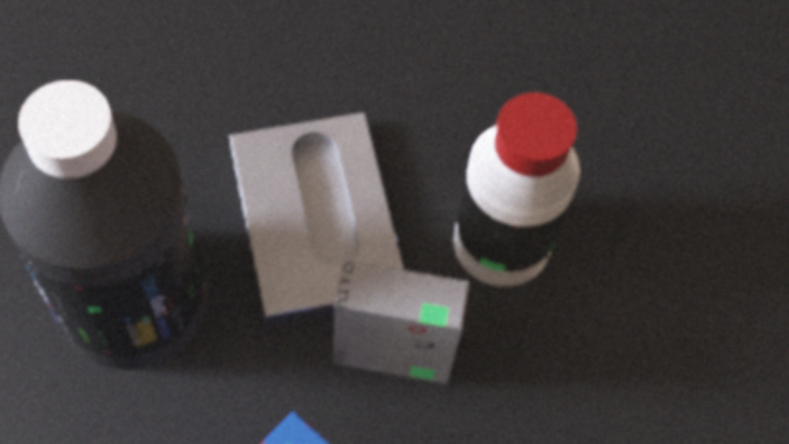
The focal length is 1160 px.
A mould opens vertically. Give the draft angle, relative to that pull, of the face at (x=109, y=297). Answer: 0 degrees
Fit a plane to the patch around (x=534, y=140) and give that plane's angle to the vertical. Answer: 90 degrees
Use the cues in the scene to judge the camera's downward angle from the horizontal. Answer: 62 degrees
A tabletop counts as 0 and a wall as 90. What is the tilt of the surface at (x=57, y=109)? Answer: 0 degrees
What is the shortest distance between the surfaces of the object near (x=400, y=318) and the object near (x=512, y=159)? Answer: 1.3 inches
